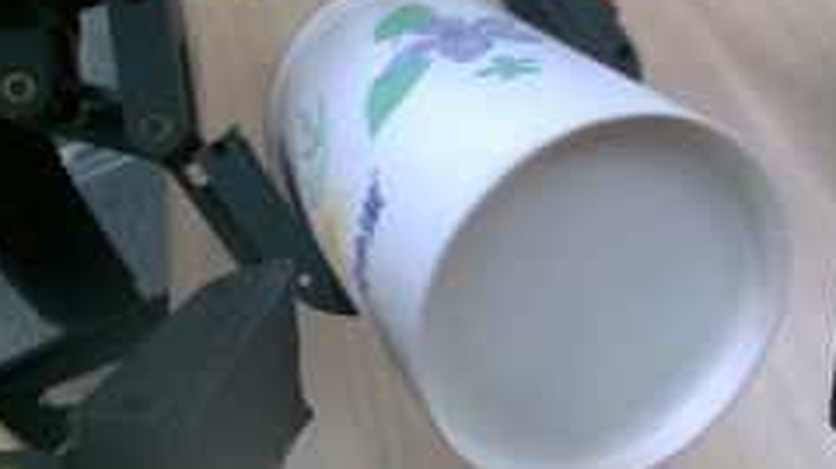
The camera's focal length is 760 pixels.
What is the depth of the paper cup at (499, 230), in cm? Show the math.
Physical span ≈ 4.7 cm
Opposite edges: (368, 315), (683, 112)
Span in the image = √((683 - 368)² + (315 - 112)²) = 375 px
Distance = focal length × physical span / span in the image = 760 × 4.7 / 375 = 9.5 cm
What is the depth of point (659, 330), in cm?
10.3
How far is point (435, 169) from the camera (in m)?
0.091
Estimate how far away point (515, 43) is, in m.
0.107
